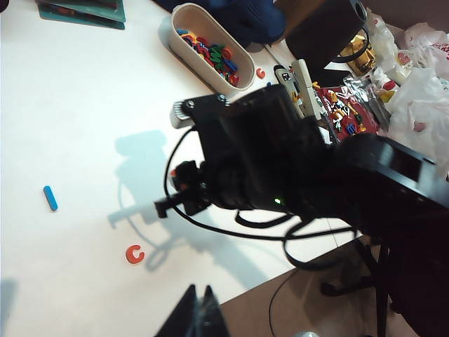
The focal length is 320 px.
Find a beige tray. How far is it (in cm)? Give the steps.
Location: (189, 17)
Edges: (171, 13), (247, 88)
Apparent size = √((247 - 171)² + (88 - 13)²) = 107 px
True size ≈ 19.0 cm
Depth = focal length × true size / apparent size = 320 × 19.0 / 107 = 56.8 cm
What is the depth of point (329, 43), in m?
0.820
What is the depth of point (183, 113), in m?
0.329
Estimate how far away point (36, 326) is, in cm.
34.5
